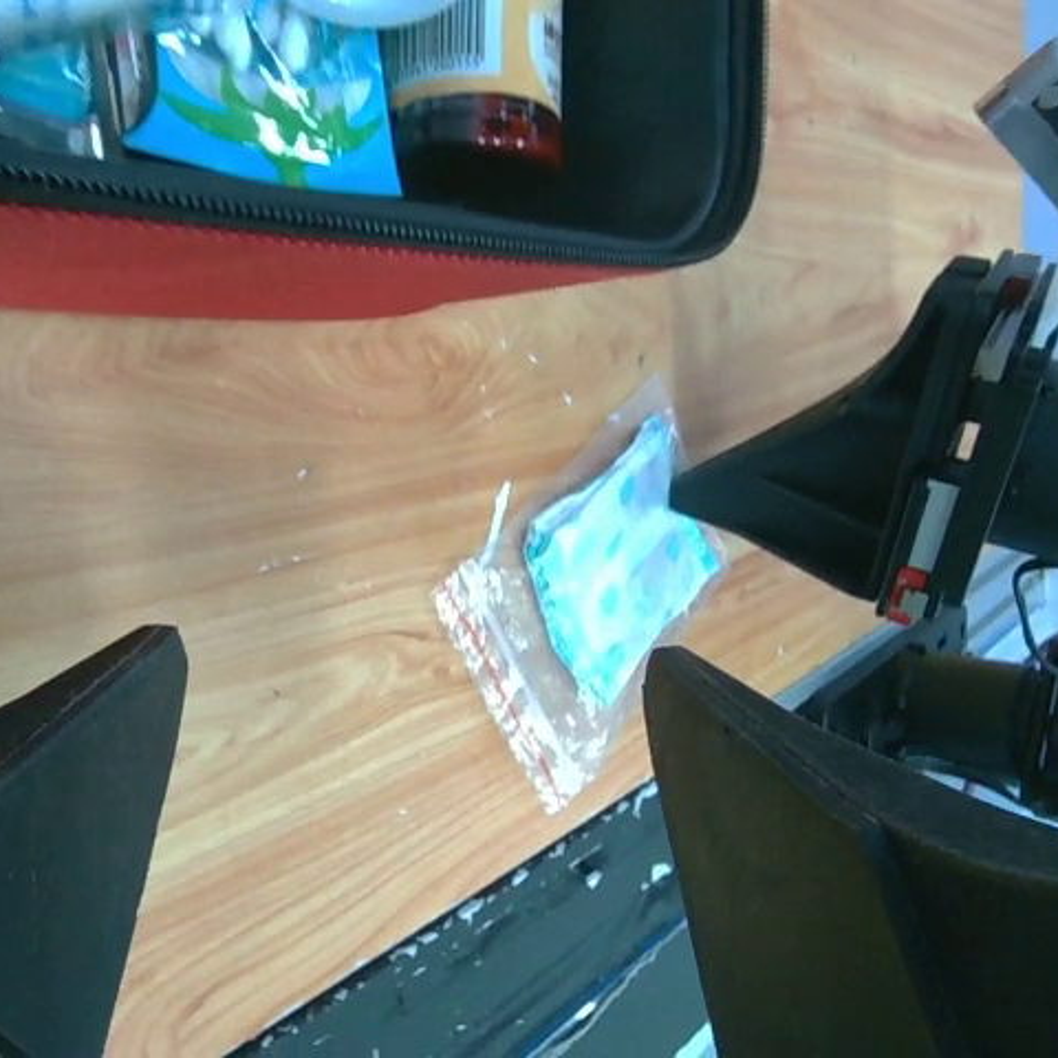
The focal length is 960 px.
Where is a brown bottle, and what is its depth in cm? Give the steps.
Pixel: (470, 65)
Opposite edges: (394, 106), (559, 103)
Size in the image = sqrt((559 - 394)**2 + (106 - 103)**2) = 165 px
Actual size ~ 3.8 cm
Depth = focal length * actual size / size in the image = 960 * 3.8 / 165 = 22.1 cm
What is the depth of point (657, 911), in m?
0.369
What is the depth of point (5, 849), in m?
0.088
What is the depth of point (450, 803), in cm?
28.4
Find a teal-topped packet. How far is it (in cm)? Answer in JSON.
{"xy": [263, 111], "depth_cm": 19.8}
